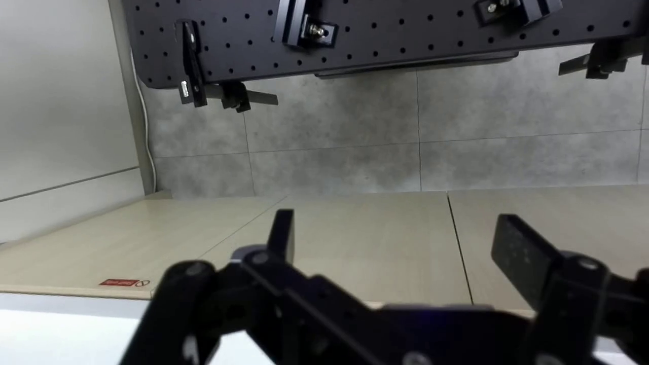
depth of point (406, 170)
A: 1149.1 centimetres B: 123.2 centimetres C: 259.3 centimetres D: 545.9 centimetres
B
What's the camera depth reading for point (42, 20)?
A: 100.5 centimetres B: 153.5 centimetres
A
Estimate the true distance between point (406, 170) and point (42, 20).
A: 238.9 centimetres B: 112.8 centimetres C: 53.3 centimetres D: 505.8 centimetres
B
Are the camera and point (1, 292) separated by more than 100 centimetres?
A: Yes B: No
B
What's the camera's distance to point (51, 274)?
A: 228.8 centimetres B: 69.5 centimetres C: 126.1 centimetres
B
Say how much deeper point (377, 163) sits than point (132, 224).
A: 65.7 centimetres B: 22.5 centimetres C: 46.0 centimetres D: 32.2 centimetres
B
